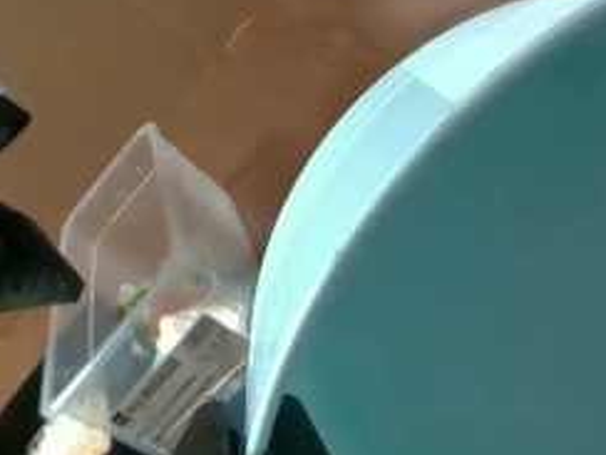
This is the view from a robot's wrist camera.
Quick one: depth of the spot at pixel (373, 411)?
Roughly 0.135 m.
Compute the depth of the spot at pixel (515, 386) in camera coordinates.
Roughly 0.143 m.
How far does the camera sit from the spot at pixel (266, 411)?
Roughly 0.084 m.
Quick one: the spot at pixel (555, 237) or the spot at pixel (286, 356), which is farther out from the camera?
The spot at pixel (555, 237).
Estimate the distance between the camera and the spot at pixel (1, 192).
Roughly 1.070 m.
